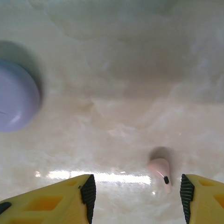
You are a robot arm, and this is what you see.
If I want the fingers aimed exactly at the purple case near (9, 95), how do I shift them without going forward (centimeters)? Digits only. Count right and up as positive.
(-8.1, 3.3)

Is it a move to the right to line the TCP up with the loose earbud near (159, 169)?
yes

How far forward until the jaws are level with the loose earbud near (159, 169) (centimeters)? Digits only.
3.4

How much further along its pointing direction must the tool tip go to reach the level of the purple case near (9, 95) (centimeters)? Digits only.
3.9

